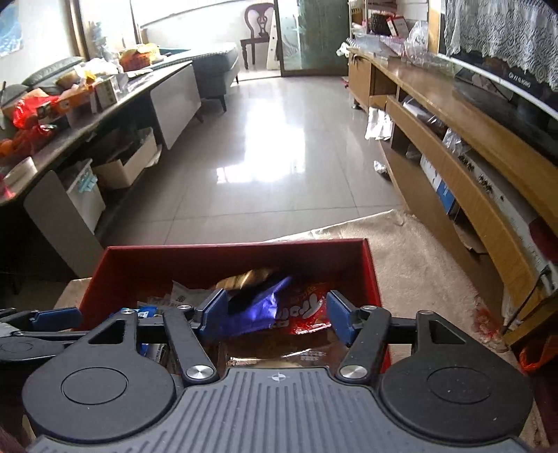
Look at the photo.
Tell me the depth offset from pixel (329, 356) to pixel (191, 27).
~2.308 meters.

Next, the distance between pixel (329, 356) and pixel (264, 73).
~2.854 meters.

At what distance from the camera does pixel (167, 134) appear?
~0.959 meters.

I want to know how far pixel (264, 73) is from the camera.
~2.375 meters.

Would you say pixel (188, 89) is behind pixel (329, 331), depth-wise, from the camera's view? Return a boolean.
True

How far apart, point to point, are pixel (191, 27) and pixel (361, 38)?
~2.839 meters.

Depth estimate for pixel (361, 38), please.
~0.906 meters.

